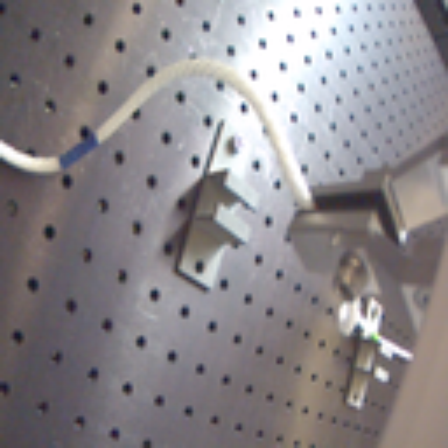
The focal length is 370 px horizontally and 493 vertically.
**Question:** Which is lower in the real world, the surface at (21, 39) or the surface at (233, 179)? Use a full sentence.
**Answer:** Of the surface at (21, 39) and the surface at (233, 179), the surface at (21, 39) is lower.

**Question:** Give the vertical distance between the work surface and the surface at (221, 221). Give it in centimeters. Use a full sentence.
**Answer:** Measured up from the work surface, the surface at (221, 221) is at 2.8 centimeters.

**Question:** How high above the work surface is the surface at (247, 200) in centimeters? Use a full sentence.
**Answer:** Measured up from the work surface, the surface at (247, 200) is at 2.8 centimeters.

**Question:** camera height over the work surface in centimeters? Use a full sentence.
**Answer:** The lens's height over the work surface is 21.7 centimeters.

